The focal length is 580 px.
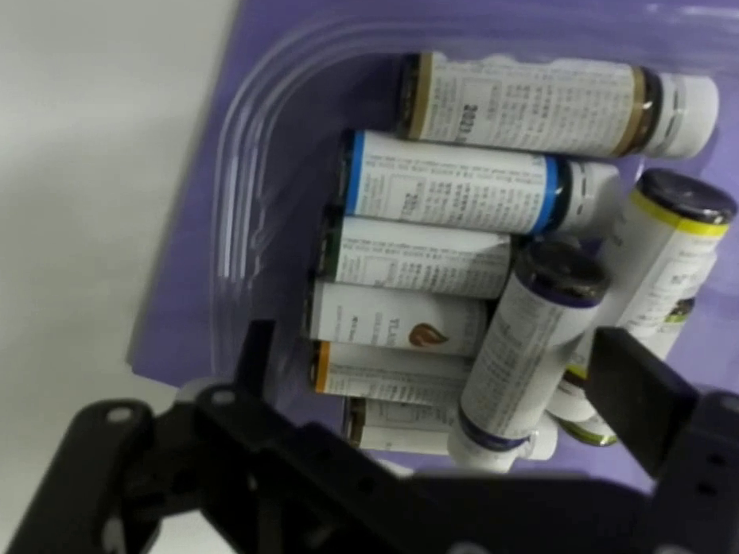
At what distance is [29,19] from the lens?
163mm

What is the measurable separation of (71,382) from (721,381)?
259mm

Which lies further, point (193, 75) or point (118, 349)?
point (118, 349)

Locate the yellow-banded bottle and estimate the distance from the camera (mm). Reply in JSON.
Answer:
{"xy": [653, 261], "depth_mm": 153}

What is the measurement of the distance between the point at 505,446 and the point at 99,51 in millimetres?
171

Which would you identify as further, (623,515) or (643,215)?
(643,215)

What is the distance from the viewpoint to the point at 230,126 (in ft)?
0.59

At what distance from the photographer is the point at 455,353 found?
0.19m

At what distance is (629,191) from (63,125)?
0.17 metres

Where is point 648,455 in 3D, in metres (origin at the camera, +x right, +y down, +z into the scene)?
(0.063, 0.040, 0.137)

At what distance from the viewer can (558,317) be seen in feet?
0.51

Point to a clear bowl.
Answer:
[232,228]

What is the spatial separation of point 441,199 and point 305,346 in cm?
8.8

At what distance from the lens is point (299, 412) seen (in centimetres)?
23.8

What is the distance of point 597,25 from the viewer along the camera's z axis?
0.16 m

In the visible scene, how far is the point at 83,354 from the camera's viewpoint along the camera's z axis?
9.17 inches

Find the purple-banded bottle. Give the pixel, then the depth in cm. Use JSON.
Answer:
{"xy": [523, 355], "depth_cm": 16.4}

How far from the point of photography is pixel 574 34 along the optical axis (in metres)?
0.16

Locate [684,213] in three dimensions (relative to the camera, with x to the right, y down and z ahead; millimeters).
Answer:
(75, -15, 146)

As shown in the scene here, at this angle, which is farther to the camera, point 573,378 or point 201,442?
point 573,378

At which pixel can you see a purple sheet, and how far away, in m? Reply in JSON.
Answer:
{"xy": [173, 340], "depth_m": 0.227}
